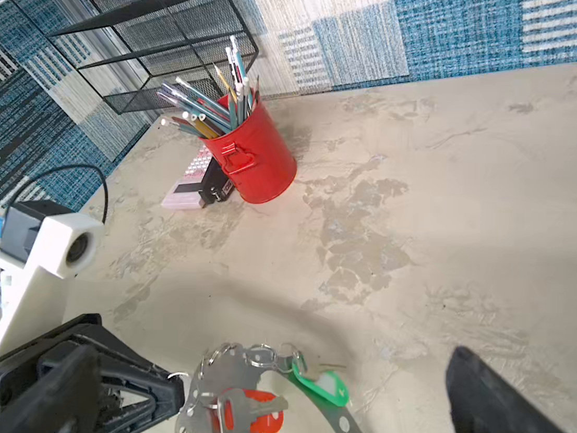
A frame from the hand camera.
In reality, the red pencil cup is 3.3 inches wide.
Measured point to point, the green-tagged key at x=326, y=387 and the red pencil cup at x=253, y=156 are 9.4 inches apart.
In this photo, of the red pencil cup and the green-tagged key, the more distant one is the red pencil cup.
